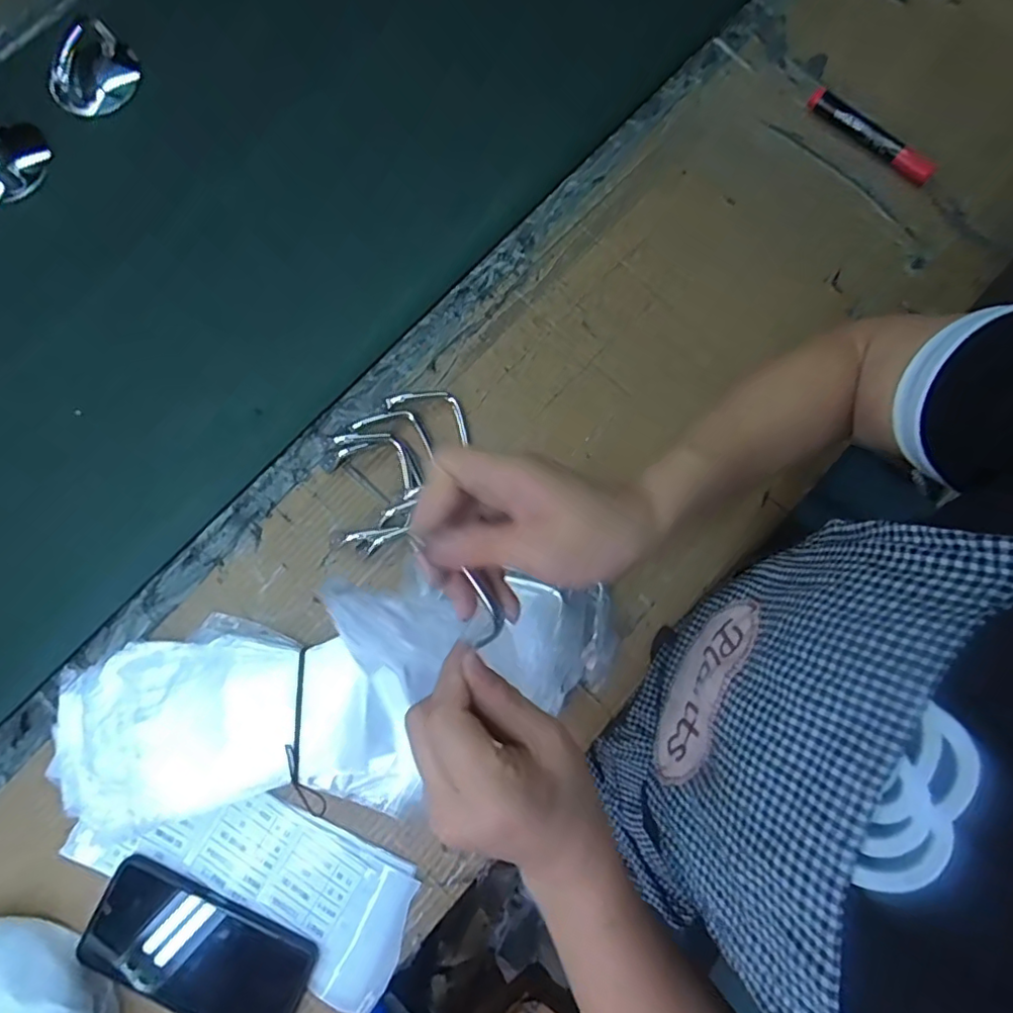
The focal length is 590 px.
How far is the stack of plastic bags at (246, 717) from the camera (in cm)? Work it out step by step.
Edge pixels: (53, 745), (405, 719)
Actual span across the view ≈ 27.4 cm
Span in the image = √((405 - 53)² + (745 - 719)²) = 353 px
Distance = focal length · actual span / span in the image = 590 · 27.4 / 353 = 45.8 cm
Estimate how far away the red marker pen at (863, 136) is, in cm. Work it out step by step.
Edge pixels: (811, 96), (929, 179)
Actual span across the view ≈ 12.9 cm
Span in the image = √((929 - 811)² + (179 - 96)²) = 144 px
Distance = focal length · actual span / span in the image = 590 · 12.9 / 144 = 52.9 cm
